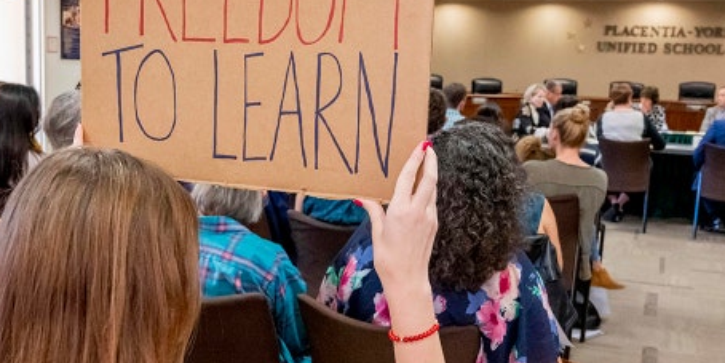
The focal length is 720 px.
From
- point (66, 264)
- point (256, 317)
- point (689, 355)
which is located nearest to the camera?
point (66, 264)

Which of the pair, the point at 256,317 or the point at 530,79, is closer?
the point at 256,317

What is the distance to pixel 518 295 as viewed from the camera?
1.54 metres

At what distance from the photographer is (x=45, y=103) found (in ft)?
24.5

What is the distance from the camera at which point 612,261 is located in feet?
16.3

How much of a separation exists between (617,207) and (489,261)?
5.11 m

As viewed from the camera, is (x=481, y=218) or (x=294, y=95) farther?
(x=481, y=218)

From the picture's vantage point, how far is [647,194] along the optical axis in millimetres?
5875

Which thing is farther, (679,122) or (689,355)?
(679,122)

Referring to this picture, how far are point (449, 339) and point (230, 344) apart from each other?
467 millimetres

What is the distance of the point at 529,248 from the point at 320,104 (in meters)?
1.33

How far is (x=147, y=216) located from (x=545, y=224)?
2.07 meters

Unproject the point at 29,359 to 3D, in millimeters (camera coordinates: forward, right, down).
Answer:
(687, -310, 165)

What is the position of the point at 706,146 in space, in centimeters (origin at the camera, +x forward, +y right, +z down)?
(550, 269, -27)

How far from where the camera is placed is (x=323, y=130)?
0.89 m

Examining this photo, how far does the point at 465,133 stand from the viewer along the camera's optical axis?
161 cm

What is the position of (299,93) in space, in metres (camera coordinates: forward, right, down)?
(0.90, -0.08, -0.11)

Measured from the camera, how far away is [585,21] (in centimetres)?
1218

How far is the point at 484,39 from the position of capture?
506 inches

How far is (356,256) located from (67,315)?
3.24 feet

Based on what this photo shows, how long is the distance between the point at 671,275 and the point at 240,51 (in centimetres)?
444

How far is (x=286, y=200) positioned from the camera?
9.70 feet

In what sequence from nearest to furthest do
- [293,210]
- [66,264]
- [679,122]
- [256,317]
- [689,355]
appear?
[66,264] → [256,317] → [293,210] → [689,355] → [679,122]
